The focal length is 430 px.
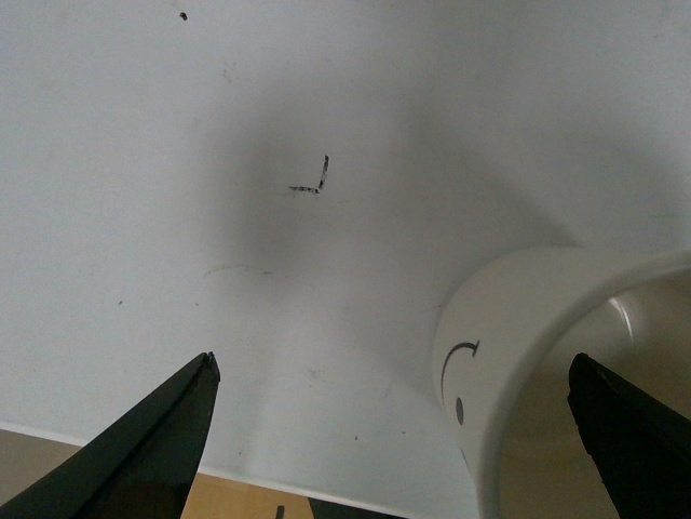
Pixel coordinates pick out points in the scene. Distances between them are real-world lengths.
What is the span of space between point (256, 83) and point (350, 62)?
0.037 metres

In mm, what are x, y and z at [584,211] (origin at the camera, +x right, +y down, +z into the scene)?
(91, -21, 163)

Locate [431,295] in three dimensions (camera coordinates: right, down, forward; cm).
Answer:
(3.3, 1.1, 16.6)

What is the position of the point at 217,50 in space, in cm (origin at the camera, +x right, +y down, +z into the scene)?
(-4.9, -8.2, 16.3)

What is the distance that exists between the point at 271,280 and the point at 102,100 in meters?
0.095

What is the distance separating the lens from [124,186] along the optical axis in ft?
0.547

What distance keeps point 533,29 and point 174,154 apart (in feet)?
0.471

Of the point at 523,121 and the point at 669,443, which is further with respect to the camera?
the point at 523,121

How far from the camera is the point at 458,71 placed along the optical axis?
0.162 m

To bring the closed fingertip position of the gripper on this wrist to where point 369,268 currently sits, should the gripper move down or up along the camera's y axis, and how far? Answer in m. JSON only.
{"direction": "up", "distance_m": 0.020}

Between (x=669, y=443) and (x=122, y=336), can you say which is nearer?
(x=669, y=443)

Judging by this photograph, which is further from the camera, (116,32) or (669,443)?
(116,32)

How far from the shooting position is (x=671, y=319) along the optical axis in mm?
149

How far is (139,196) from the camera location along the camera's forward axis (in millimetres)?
167

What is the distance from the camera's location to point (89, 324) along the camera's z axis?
6.72 inches

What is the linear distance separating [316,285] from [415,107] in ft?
0.254

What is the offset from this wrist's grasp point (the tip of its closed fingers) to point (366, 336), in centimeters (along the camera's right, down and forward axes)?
(-0.1, 0.6, 6.6)

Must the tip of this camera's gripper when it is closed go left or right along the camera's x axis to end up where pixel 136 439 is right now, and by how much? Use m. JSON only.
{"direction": "left", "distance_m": 0.043}

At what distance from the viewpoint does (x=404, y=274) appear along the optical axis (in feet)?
0.543

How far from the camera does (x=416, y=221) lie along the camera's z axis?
164mm

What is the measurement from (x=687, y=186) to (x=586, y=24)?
0.235 feet

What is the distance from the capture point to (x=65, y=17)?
163 mm

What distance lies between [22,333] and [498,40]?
0.218 meters

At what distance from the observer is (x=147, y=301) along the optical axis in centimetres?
16.9

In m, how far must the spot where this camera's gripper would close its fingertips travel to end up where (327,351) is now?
0.070
